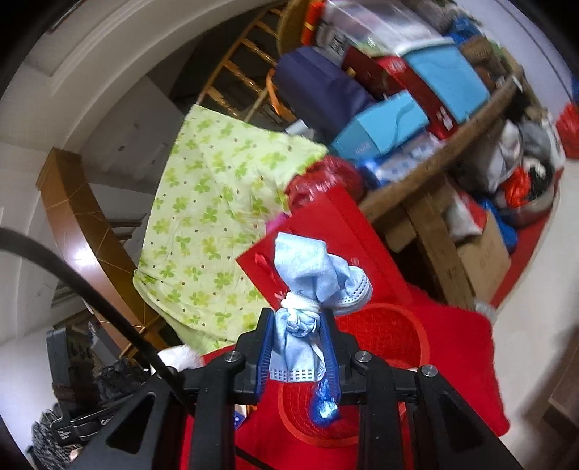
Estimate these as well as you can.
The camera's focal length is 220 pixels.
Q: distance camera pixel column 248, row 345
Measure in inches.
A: About 3.6 inches
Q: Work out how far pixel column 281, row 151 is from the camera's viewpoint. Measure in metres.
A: About 0.782 metres
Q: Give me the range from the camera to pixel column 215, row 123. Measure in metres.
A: About 1.133 metres
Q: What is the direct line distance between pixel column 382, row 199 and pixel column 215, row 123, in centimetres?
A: About 116.4 centimetres
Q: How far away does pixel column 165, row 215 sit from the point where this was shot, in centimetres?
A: About 130.6 centimetres
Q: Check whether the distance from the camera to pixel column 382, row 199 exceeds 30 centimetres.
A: Yep
